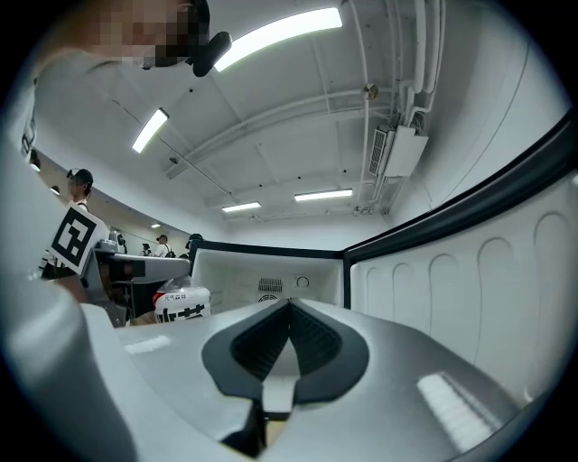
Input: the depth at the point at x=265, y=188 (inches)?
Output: approximately 141.0 in
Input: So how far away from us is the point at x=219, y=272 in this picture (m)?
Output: approximately 0.418 m
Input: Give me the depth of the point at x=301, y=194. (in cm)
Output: approximately 290.7 cm
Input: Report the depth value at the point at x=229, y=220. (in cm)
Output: approximately 519.0 cm
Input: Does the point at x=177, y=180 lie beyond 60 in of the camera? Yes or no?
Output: yes
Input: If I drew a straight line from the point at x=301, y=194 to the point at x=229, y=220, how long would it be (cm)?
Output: approximately 350.9 cm
